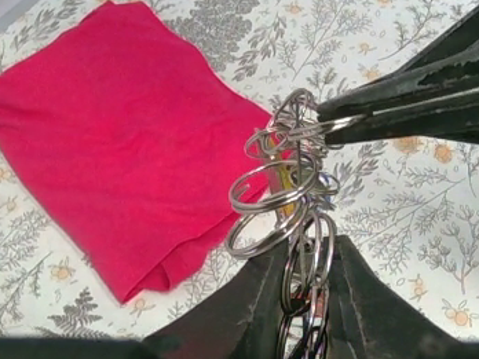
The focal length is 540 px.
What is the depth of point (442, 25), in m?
0.63
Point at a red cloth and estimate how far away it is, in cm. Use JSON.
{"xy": [114, 123], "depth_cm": 54.2}
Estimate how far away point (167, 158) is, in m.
0.52
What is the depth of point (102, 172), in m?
0.52
